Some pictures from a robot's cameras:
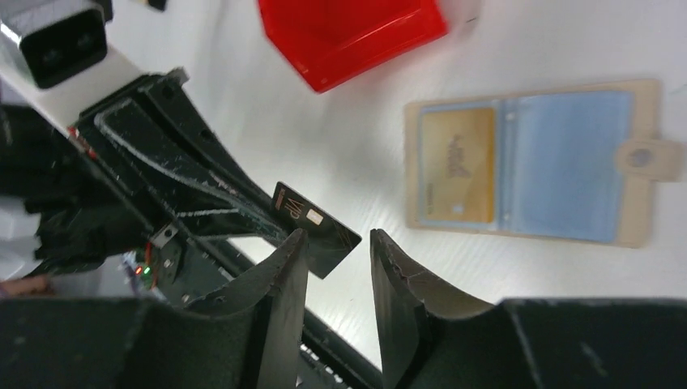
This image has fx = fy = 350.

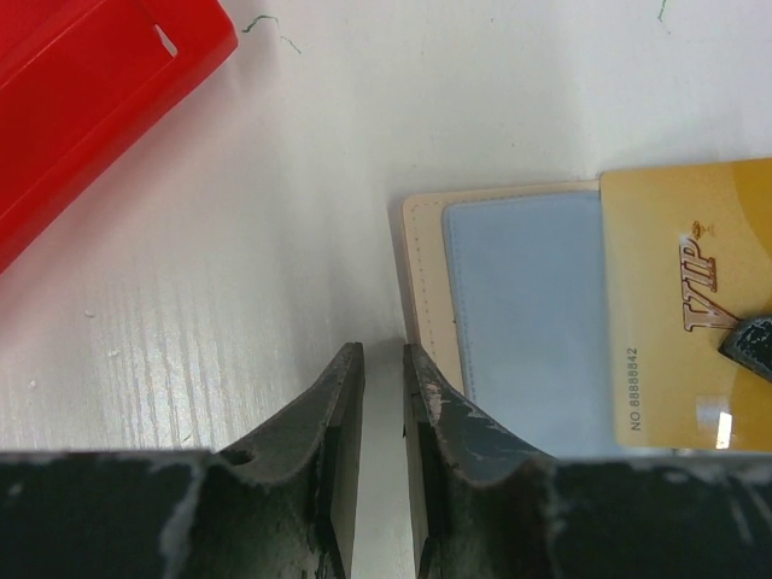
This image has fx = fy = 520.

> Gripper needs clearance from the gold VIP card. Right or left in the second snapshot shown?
left
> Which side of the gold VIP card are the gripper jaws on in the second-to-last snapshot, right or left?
left
